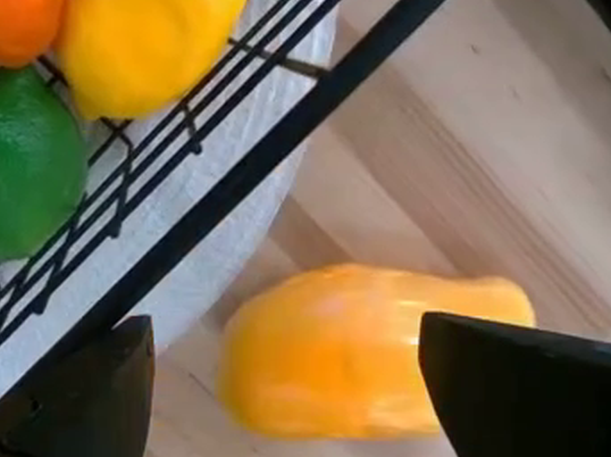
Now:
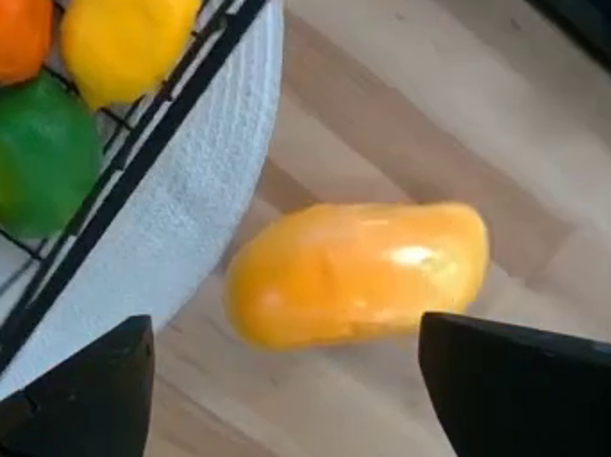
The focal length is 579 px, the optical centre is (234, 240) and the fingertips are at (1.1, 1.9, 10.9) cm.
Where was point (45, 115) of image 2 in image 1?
[19, 120]
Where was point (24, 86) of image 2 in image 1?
out of view
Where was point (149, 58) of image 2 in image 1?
[171, 72]
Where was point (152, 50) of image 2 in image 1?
[177, 64]
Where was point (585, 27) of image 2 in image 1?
out of view
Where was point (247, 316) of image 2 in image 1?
[241, 388]
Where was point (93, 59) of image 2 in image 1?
[94, 56]
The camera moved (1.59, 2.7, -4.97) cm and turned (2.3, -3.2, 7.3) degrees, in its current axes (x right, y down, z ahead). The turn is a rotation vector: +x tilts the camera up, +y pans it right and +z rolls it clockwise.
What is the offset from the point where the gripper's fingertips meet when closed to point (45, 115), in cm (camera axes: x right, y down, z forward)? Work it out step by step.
In image 1: (19, 120)
Lens distortion: small
Without the rotation = (19, 120) rotated by (-2.3, 3.2, -7.3) degrees = (45, 172)
Disparity in y = 172 − 115 = 57 px
Pixels from centre = 172 − 240 = -68 px
Depth = (focal length × move down − pixels from centre × move ahead) / disparity = (579 × 2.7 − (-68) × (-4.97)) / 57 = (1563.3 − 337.96) / 57 = 1225.34 / 57 = 21.5 cm
Right of the camera = (x − centre x) × depth / focal length = (45 − 234) × 21.5 / 579 = -7.0 cm
Down from the camera = (y − centre y) × depth / focal length = (115 − 240) × 21.5 / 579 = -4.6 cm
Offset = (right, down, depth) − fingertips = (-7.0, -4.6, 21.5) − (1.1, 1.9, 10.9) = (-8.1, -6.5, 10.6) cm
Would the fingertips close on that exact spot? no
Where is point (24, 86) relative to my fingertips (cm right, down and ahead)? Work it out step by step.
In image 1: out of view, so can't triangulate
Depth ≈ 22.2 cm
Right of the camera = (x − centre x) × depth / focal length = (24 − 234) × 22.2 / 579 = -8.1 cm
Down from the camera = (y − centre y) × depth / focal length = (86 − 240) × 22.2 / 579 = -5.9 cm
Offset = (right, down, depth) − fingertips = (-8.1, -5.9, 22.2) − (1.1, 1.9, 10.9) = (-9.2, -7.8, 11.3) cm
Would the fingertips close on that exact spot? no
